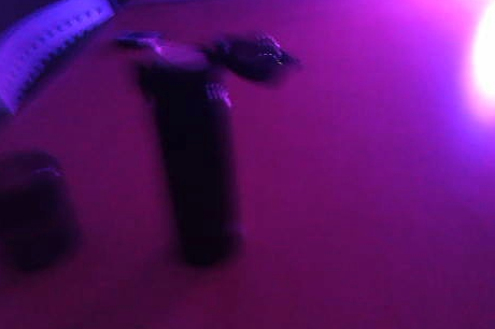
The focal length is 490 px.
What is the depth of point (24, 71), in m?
0.94
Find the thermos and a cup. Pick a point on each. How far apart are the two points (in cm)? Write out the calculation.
Thermos: pixel (197, 168), depth ≈ 40.6 cm
Cup: pixel (28, 205), depth ≈ 45.3 cm
Difference across the image ≈ 16.3 cm
Depth difference = 45.3 − 40.6 = 4.7 cm
Straight-line distance = √(difference across the image² + depth difference²) = √(16.3² + 4.7²) = 17.0 cm
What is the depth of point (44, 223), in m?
0.47
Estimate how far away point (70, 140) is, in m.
0.72
